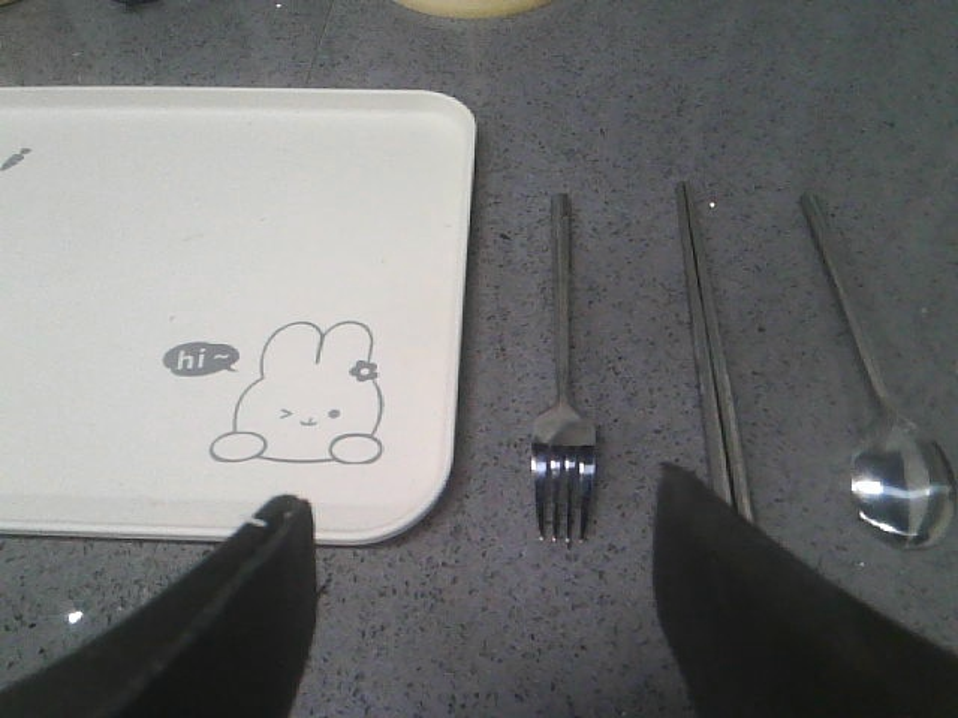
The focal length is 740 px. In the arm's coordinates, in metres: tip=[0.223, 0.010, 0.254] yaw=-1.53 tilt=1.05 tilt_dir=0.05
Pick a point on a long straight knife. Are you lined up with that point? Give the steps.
Long straight knife: at (708, 350)
Going straight down, the gripper lands: below the picture
Offset right in the picture ≈ 0.090 m
Offset up in the picture ≈ 0.145 m
Picture right, in the arm's axes = (cos(yaw), sin(yaw)) = (cos(-1.53), sin(-1.53)) = (0.041, -0.999)
Picture up, in the arm's axes = (-sin(yaw), cos(yaw)) = (0.999, 0.041)
Move = offset right × picture right + offset up × picture up = 0.090 × (0.041, -0.999) + 0.145 × (0.999, 0.041) = (0.149, -0.084) m
New position = tip + move = (0.223, 0.010) + (0.149, -0.084) = (0.372, -0.074) m
Distance to move = √(0.149² + (-0.084)²) = 0.171 m
Lined up (within 0.02 m)? 0.171 ≥ 0.02, so no
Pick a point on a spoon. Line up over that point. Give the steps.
Spoon: at (903, 482)
Going straight down, the gripper lands: below the picture
Offset right in the picture ≈ 0.149 m
Offset up in the picture ≈ 0.083 m
Picture right, in the arm's axes = (cos(yaw), sin(yaw)) = (cos(-1.53), sin(-1.53)) = (0.041, -0.999)
Picture up, in the arm's axes = (-sin(yaw), cos(yaw)) = (0.999, 0.041)
Move = offset right × picture right + offset up × picture up = 0.149 × (0.041, -0.999) + 0.083 × (0.999, 0.041) = (0.089, -0.145) m
New position = tip + move = (0.223, 0.010) + (0.089, -0.145) = (0.312, -0.135) m
Distance to move = √(0.089² + (-0.145)²) = 0.170 m
Lined up before the move (within 0.02 m)? 0.170 ≥ 0.02, so no
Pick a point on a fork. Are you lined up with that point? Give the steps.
Fork: at (563, 406)
Going straight down, the gripper lands: below the picture
Offset right in the picture ≈ 0.027 m
Offset up in the picture ≈ 0.120 m
Picture right, in the arm's axes = (cos(yaw), sin(yaw)) = (cos(-1.53), sin(-1.53)) = (0.041, -0.999)
Picture up, in the arm's axes = (-sin(yaw), cos(yaw)) = (0.999, 0.041)
Move = offset right × picture right + offset up × picture up = 0.027 × (0.041, -0.999) + 0.120 × (0.999, 0.041) = (0.121, -0.022) m
New position = tip + move = (0.223, 0.010) + (0.121, -0.022) = (0.344, -0.012) m
Distance to move = √(0.121² + (-0.022)²) = 0.123 m
Lined up (within 0.02 m)? 0.123 ≥ 0.02, so no
